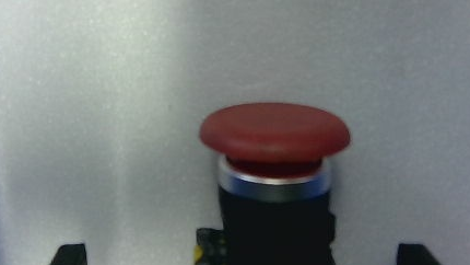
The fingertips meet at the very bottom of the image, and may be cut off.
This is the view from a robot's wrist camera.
how far is the hand from the red-capped button at the finger tips -> 2.3 in
